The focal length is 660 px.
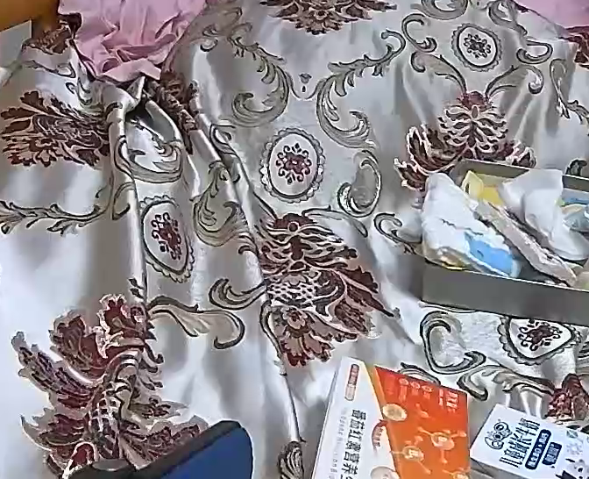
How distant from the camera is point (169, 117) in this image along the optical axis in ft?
2.22

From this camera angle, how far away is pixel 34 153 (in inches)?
19.19

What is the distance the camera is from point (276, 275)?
0.51m

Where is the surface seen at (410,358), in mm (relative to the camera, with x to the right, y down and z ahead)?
(81, 84, 454)

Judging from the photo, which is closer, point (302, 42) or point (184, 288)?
point (184, 288)

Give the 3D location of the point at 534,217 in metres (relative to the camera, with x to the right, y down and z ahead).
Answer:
(0.196, -0.019, 0.514)

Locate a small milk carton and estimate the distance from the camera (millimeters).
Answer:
[567,471], 325 millimeters

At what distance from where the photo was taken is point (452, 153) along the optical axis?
709 millimetres

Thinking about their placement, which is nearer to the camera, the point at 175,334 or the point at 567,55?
the point at 175,334

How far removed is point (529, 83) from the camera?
72.3 cm

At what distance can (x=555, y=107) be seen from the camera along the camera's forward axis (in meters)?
0.71

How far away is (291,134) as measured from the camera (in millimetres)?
665

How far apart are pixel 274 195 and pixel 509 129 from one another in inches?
11.26

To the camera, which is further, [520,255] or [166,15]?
[166,15]

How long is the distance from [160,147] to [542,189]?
338mm

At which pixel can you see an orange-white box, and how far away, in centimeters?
(396, 471), 29.2 centimeters

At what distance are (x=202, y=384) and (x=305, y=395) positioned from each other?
6.2cm

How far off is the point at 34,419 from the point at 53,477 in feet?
0.10

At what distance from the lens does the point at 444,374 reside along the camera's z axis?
0.44 metres

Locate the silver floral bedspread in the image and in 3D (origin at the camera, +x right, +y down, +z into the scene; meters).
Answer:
(105, 236), at (-0.123, -0.003, 0.412)
